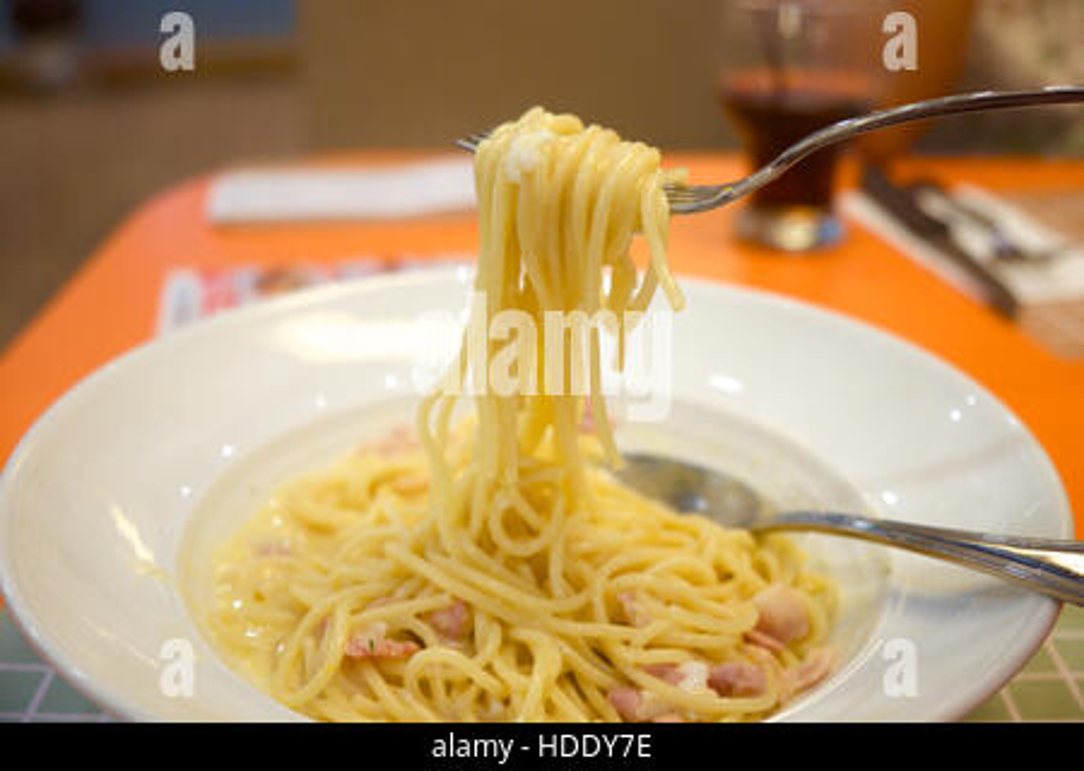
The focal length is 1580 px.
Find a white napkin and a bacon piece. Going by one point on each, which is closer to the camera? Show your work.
White napkin: pixel (343, 193), depth ≈ 78.5 cm
Bacon piece: pixel (379, 644), depth ≈ 46.0 cm
Comparison: 46.0 < 78.5
Answer: bacon piece
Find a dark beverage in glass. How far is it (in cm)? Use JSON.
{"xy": [776, 133], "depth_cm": 69.5}
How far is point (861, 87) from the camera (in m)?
0.68
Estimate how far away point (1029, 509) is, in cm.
44.3
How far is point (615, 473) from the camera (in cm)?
54.5
